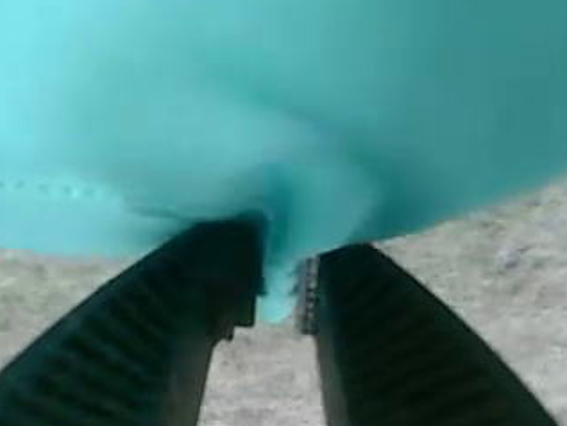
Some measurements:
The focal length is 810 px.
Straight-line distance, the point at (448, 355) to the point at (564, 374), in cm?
8.2 centimetres
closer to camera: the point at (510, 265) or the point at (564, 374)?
The point at (510, 265)
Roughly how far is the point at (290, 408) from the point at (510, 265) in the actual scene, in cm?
6.3 centimetres
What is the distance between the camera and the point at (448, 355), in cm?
10.0 centimetres
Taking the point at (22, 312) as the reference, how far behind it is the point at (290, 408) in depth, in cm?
4.3 centimetres
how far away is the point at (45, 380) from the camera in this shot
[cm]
9.5 centimetres
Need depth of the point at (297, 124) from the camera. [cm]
10.0 centimetres
